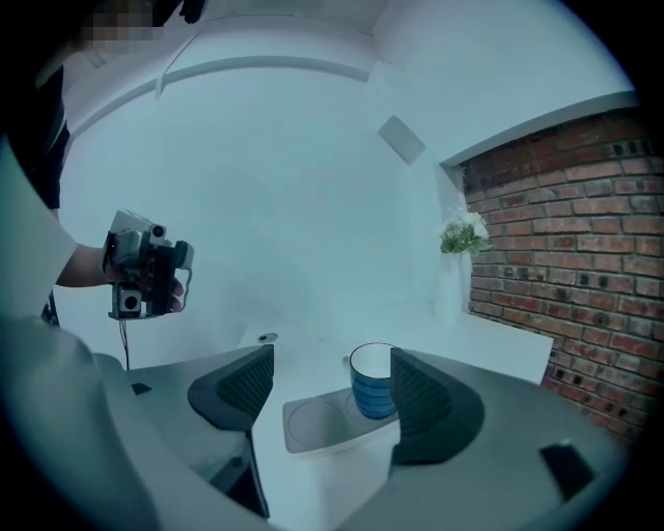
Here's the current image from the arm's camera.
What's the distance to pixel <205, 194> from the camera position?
About 17.2 in
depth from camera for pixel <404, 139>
About 22.2 in
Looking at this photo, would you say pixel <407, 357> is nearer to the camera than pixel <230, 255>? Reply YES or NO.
YES
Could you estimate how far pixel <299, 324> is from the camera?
About 21.7 in
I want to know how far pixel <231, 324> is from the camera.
About 19.3 in
